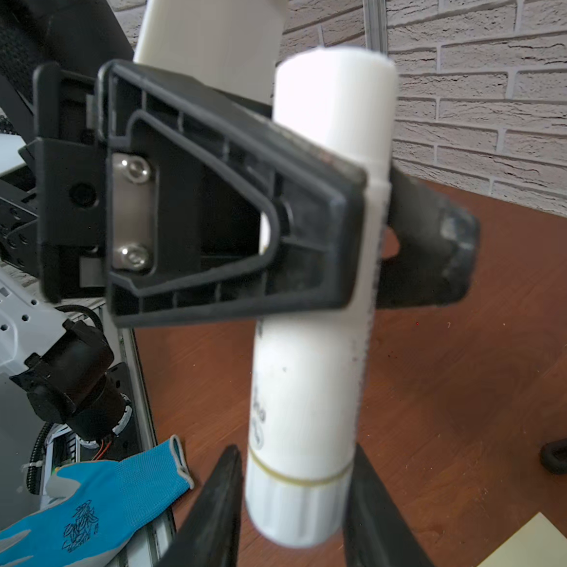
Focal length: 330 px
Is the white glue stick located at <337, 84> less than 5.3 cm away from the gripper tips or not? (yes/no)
no
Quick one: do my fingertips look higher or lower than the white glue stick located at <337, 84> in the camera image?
lower
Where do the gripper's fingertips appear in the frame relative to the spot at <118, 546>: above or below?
above
